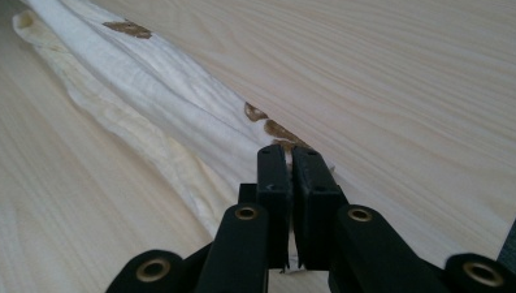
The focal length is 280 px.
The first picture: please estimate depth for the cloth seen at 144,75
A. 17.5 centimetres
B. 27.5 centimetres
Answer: A. 17.5 centimetres
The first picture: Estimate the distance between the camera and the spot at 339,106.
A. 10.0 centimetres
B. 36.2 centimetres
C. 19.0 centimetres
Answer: C. 19.0 centimetres
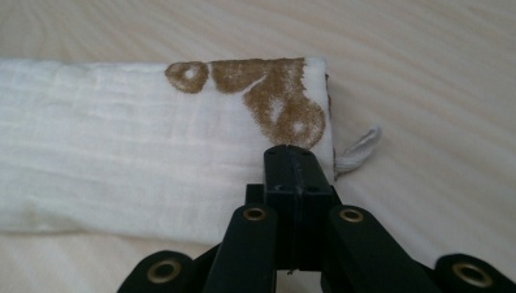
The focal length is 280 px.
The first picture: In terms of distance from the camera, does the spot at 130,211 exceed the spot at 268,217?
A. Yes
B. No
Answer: A. Yes
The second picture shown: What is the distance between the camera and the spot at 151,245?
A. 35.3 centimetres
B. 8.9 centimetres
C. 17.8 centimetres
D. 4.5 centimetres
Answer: B. 8.9 centimetres
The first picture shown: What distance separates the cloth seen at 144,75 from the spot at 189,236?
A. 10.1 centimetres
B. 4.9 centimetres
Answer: A. 10.1 centimetres
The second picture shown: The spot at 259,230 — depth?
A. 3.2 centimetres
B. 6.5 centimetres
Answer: B. 6.5 centimetres
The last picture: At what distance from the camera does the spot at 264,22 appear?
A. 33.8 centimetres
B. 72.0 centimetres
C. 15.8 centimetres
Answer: C. 15.8 centimetres
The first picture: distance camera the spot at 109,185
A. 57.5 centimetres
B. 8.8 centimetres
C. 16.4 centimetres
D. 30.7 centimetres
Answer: C. 16.4 centimetres
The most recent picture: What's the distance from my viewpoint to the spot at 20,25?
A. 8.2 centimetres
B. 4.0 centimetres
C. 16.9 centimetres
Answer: C. 16.9 centimetres
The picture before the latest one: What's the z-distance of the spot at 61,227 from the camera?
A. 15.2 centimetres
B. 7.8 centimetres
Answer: A. 15.2 centimetres
